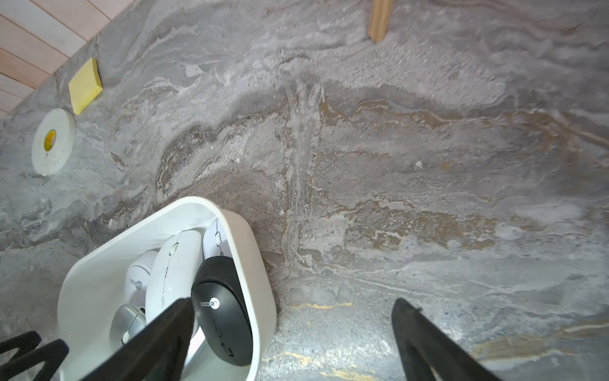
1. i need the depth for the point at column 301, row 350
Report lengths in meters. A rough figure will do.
0.21 m
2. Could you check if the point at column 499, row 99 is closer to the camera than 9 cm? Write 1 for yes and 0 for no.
0
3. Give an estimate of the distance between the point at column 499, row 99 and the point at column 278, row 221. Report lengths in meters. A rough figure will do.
0.23 m
